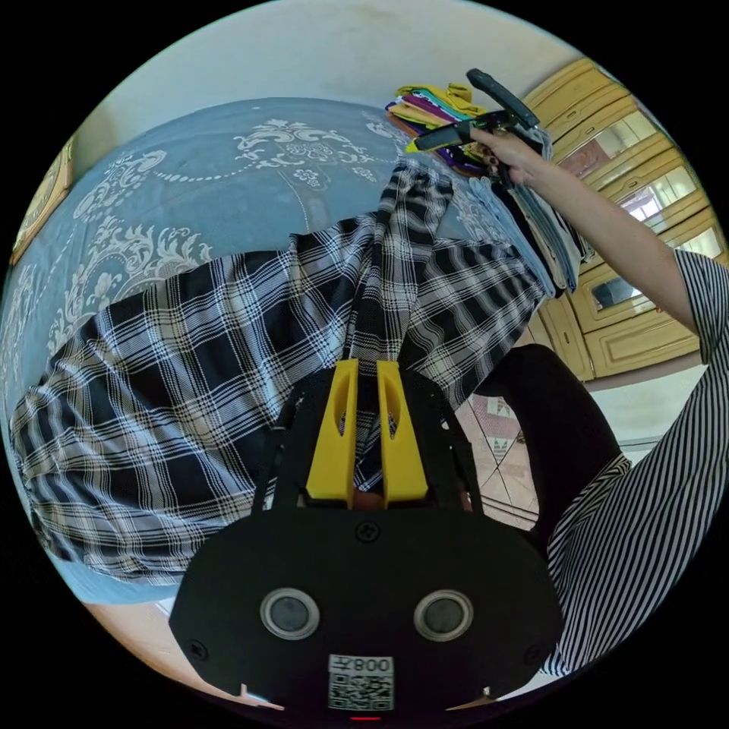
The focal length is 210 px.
The range from the camera to the spot at pixel (188, 421) is 14 cm.
The z-distance from the camera to the spot at pixel (426, 183) is 35 cm.
Out of the spot at pixel (312, 454) and the spot at pixel (337, 235), closest to the camera is the spot at pixel (312, 454).
The spot at pixel (312, 454) lies at a distance from the spot at pixel (197, 459) of about 15 cm.
The spot at pixel (304, 336) and the spot at pixel (264, 385) sit about 6 cm from each other.
